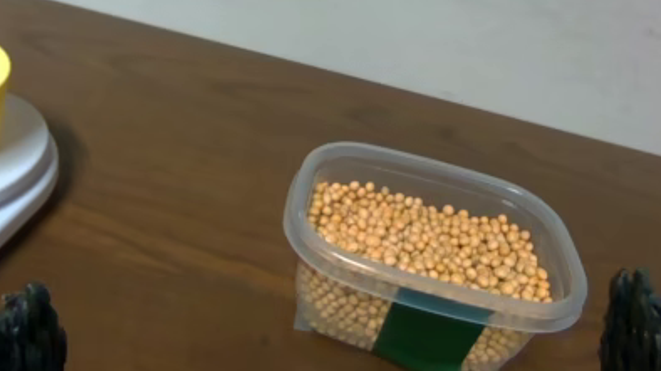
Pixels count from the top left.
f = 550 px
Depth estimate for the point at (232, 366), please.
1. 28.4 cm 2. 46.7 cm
1.

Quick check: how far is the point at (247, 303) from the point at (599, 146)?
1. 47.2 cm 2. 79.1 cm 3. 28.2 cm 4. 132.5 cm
1.

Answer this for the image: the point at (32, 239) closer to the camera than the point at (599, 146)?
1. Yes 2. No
1.

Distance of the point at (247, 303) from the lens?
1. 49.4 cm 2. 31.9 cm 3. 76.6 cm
2.

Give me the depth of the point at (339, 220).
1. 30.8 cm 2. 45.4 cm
1.

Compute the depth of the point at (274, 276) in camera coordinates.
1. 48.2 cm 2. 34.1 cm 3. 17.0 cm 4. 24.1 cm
2.

